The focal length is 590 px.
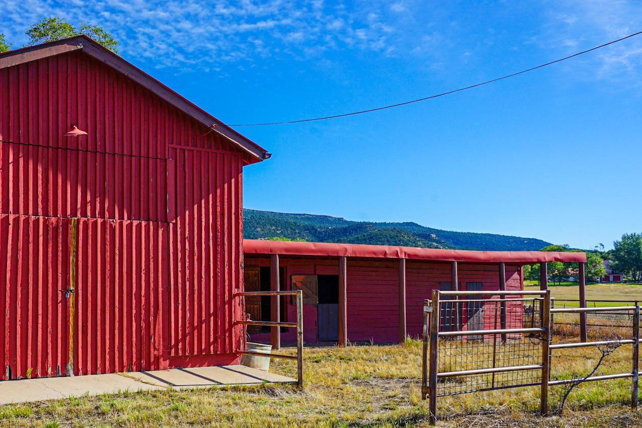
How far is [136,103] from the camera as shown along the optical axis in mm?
10236

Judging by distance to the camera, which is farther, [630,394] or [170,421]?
[630,394]

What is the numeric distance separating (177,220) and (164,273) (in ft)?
3.32

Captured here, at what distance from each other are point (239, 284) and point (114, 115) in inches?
151

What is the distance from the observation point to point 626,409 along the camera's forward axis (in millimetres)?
8232

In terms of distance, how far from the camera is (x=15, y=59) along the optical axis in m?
8.82

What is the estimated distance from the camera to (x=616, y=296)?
206 feet

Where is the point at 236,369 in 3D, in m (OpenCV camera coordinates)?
(-1.54, 2.84, 10.43)

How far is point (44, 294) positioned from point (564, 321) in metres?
23.3

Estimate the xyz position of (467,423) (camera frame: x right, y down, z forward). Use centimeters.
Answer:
(172, 251, 714)

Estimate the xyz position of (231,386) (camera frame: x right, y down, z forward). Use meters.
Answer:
(-1.39, 2.67, 8.81)

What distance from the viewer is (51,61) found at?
939 cm

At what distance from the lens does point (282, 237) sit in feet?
248

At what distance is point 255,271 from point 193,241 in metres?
7.94

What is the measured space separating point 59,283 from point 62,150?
2.18m

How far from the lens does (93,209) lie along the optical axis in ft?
30.9

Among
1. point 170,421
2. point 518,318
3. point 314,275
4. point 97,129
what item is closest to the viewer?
point 170,421

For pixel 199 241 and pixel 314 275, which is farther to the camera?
pixel 314 275

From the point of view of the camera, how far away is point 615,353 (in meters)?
16.1

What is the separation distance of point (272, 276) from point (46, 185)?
289 inches

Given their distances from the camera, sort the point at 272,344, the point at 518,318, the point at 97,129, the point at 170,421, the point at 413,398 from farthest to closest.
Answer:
1. the point at 518,318
2. the point at 272,344
3. the point at 97,129
4. the point at 413,398
5. the point at 170,421

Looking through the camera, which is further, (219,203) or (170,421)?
(219,203)

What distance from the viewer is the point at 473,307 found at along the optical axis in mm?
21546
